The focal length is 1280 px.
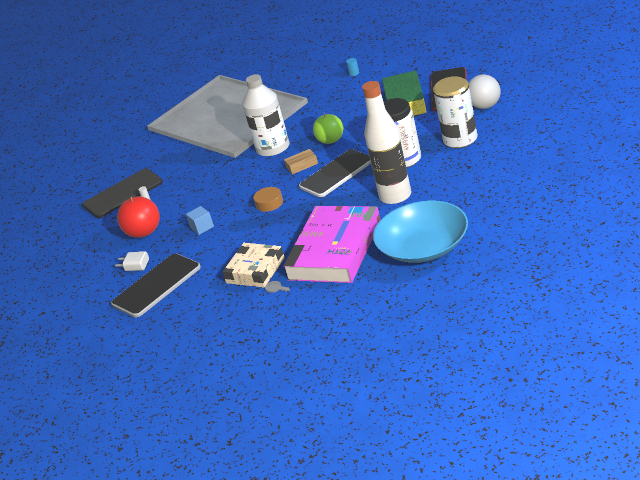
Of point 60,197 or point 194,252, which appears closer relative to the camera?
point 194,252

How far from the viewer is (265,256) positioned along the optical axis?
221.9 centimetres

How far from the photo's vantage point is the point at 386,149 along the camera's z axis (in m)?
2.24

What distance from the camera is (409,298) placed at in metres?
2.08

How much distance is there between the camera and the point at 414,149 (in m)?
2.38

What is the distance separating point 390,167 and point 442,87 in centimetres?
20.7

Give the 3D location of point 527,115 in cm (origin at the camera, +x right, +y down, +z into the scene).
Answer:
(39.8, -23.9, 244.9)

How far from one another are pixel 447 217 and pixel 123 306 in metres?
0.58

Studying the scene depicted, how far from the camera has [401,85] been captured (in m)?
2.57

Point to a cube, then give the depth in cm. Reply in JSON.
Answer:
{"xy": [199, 220], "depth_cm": 235.5}

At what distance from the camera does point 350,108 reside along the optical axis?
103.07 inches

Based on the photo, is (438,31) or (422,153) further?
(438,31)

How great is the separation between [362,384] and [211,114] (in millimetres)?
963

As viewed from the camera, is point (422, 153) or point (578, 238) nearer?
point (578, 238)

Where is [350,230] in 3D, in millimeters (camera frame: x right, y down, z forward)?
(53, -16, 2218)

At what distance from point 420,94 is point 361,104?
0.495 feet

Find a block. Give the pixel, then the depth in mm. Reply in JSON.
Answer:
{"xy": [301, 161], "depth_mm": 2460}

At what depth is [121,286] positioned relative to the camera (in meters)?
2.29

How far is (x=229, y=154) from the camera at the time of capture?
2568 mm
